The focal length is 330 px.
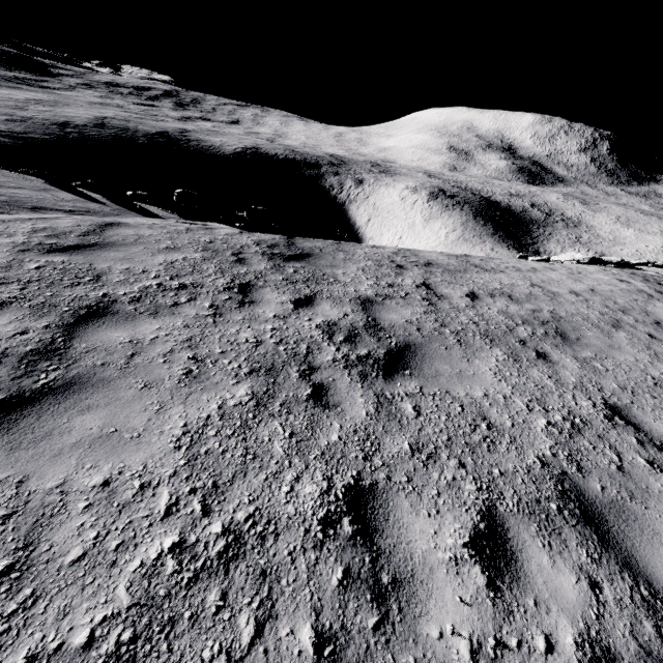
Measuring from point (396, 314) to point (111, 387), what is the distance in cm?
433

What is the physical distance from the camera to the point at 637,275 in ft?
49.4

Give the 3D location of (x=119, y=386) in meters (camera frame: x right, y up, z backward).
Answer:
(-2.09, -0.55, -3.27)

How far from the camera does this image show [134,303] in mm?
4629

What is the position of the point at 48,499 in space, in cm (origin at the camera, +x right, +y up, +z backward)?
(-195, -116, -228)

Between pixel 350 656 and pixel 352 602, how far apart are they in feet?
0.84

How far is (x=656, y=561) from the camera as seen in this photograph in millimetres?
2727

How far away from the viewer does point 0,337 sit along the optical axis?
3555 millimetres

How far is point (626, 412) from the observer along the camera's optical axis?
4.55m

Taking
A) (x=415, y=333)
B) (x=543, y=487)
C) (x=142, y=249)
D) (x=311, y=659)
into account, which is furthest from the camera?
(x=142, y=249)

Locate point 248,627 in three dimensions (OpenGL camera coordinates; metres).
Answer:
(-0.48, -1.70, -1.90)

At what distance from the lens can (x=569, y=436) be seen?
3895 millimetres

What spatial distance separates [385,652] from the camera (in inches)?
75.7

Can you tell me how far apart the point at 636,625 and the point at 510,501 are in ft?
3.23

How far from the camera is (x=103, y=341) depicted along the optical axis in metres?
3.81

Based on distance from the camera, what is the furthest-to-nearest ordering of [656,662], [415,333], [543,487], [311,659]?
[415,333] → [543,487] → [656,662] → [311,659]

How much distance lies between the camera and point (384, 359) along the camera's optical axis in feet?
15.0

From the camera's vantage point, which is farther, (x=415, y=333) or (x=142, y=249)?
(x=142, y=249)

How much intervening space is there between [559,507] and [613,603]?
0.73 meters

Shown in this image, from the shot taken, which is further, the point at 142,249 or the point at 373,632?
the point at 142,249

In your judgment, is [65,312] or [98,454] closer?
[98,454]

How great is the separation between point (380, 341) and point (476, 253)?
6763 centimetres

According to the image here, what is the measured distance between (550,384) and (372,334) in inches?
105
